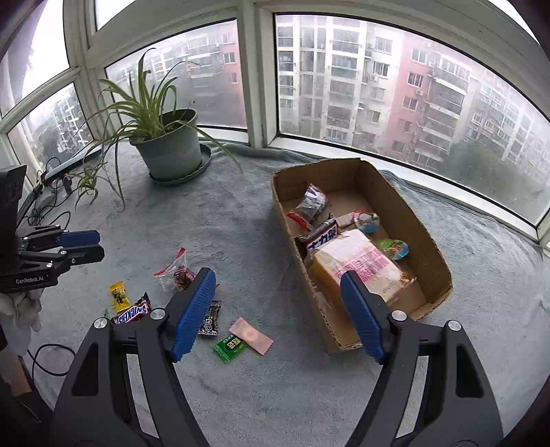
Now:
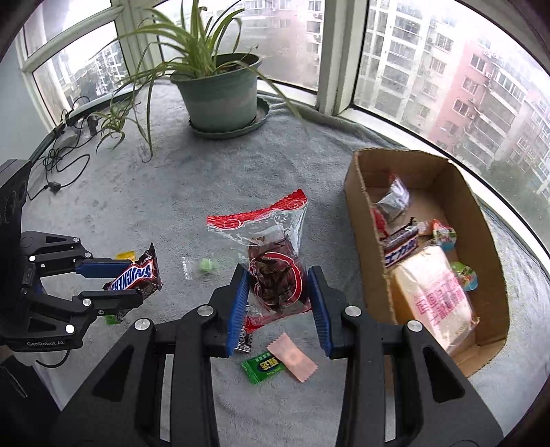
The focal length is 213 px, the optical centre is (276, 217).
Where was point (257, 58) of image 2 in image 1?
[194, 114]
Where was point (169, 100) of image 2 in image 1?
[130, 156]
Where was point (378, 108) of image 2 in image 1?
[301, 131]
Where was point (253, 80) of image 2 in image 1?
[193, 134]
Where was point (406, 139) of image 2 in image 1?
[329, 151]
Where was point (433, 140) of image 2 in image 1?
[353, 145]
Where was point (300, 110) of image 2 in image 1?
[237, 148]
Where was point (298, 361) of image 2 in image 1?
[255, 337]
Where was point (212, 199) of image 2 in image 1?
[176, 232]
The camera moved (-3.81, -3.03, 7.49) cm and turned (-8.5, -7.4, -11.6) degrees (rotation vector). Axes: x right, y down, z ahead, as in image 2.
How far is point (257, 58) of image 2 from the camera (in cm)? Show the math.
In image 1: (194, 114)
Lens distortion: too large to triangulate
Depth by eye ≈ 27.9 cm
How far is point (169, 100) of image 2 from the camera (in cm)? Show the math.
In image 1: (130, 156)
Lens distortion: too large to triangulate
Depth by eye ≈ 44.5 cm
